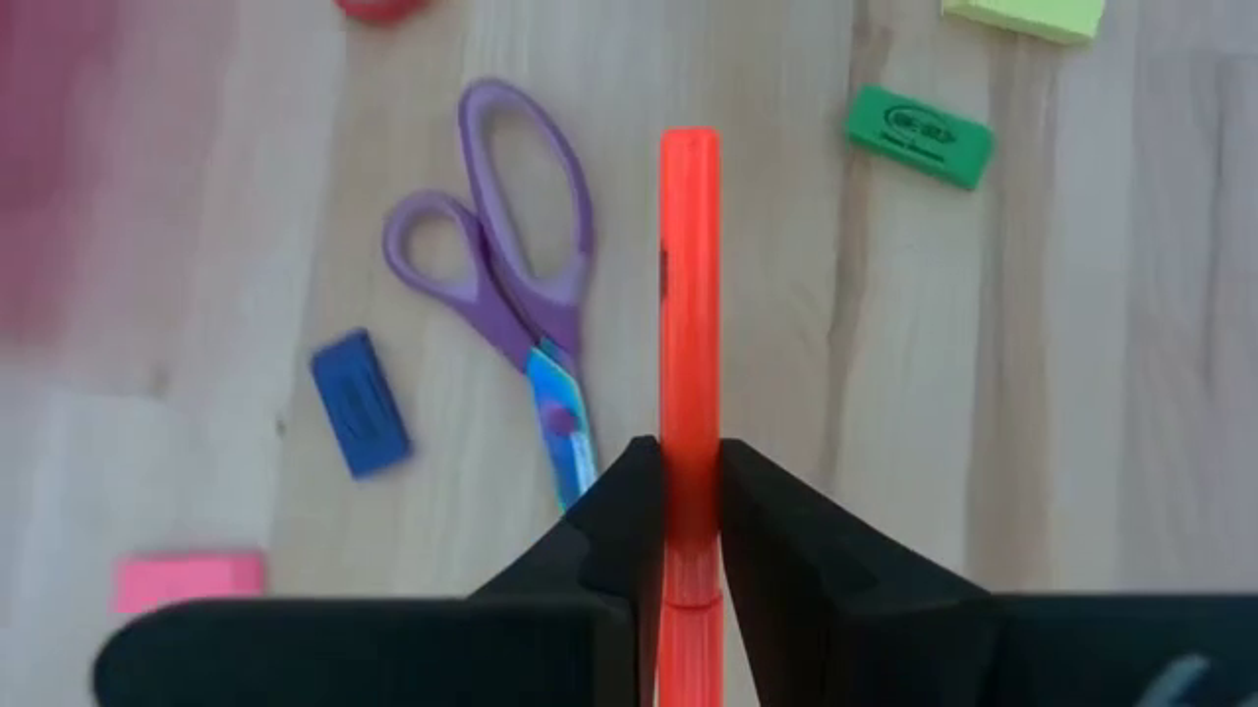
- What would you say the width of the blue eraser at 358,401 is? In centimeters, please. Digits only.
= 2.3
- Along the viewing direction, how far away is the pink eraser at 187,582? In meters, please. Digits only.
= 0.217
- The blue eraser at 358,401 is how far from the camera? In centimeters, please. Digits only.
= 21.8
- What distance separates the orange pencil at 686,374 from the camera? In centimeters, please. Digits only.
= 9.8
